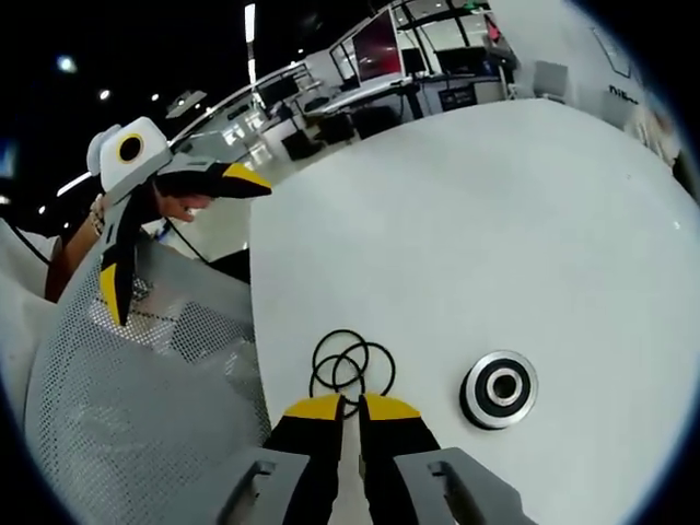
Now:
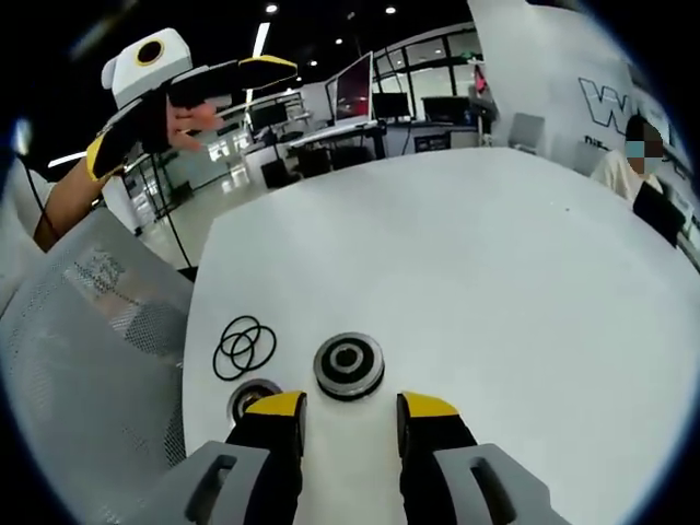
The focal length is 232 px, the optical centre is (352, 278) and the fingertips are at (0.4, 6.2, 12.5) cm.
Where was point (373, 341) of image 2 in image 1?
[525, 360]
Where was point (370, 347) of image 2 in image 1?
[524, 368]
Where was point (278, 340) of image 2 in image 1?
[395, 362]
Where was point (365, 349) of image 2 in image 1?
[522, 373]
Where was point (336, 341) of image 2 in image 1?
[488, 366]
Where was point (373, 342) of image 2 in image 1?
[525, 362]
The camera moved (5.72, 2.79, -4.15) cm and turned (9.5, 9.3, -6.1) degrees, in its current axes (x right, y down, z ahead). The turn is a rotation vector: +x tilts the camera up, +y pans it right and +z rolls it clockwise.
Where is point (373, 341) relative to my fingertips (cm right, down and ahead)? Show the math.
Match in image 1: (525, 360)
Lens distortion: too large to triangulate
Estimated depth ≈ 13.7 cm
Right of the camera = (x - centre x) × depth / focal length = (373 - 352) × 13.7 / 232 = 1.2 cm
Down from the camera = (y - centre y) × depth / focal length = (341 - 278) × 13.7 / 232 = 3.7 cm
From the fingertips = (right, down, depth) - fingertips = (1.2, 3.7, 13.7) - (0.4, 6.2, 12.5) = (0.8, -2.5, 1.2) cm
Is that point where the fingertips would close? no
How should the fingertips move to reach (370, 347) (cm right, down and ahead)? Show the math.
Match in image 1: (524, 368)
Lens distortion: too large to triangulate
Estimated depth ≈ 13.4 cm
Right of the camera = (x - centre x) × depth / focal length = (370 - 352) × 13.4 / 232 = 1.0 cm
Down from the camera = (y - centre y) × depth / focal length = (347 - 278) × 13.4 / 232 = 4.0 cm
From the fingertips = (right, down, depth) - fingertips = (1.0, 4.0, 13.4) - (0.4, 6.2, 12.5) = (0.6, -2.2, 0.9) cm
Is that point where the fingertips would close? no
